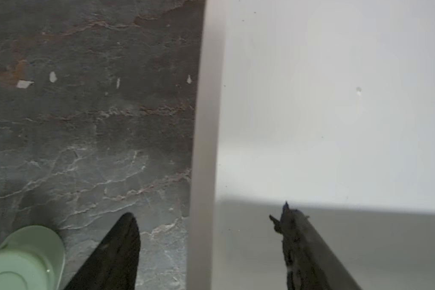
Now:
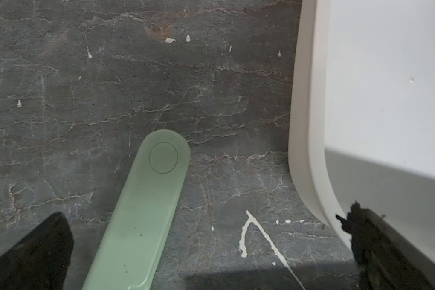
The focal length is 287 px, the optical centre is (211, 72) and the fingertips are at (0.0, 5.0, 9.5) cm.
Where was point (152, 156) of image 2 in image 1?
out of view
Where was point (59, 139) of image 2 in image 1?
out of view
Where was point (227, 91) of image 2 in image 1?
[116, 146]
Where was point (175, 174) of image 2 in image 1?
out of view
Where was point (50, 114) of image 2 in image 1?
out of view
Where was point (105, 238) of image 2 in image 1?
out of view
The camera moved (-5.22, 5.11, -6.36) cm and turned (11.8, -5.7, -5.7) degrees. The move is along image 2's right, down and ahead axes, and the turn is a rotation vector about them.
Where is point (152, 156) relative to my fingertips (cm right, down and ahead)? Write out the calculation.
Match in image 1: out of view, so can't triangulate
Estimated depth ≈ 16.6 cm
Right of the camera ≈ -3.5 cm
Down from the camera ≈ 4.6 cm
Offset = (right, down, depth) - fingertips = (-3.5, 4.6, 16.6) - (0.0, 5.0, 9.5) = (-3.5, -0.4, 7.1) cm
Between the fingers? no
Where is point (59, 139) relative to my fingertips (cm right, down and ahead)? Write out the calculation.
Match in image 1: out of view, so can't triangulate
Estimated depth ≈ 18.9 cm
Right of the camera ≈ -10.1 cm
Down from the camera ≈ 4.1 cm
Offset = (right, down, depth) - fingertips = (-10.1, 4.1, 18.9) - (0.0, 5.0, 9.5) = (-10.1, -0.9, 9.4) cm
Between the fingers? no
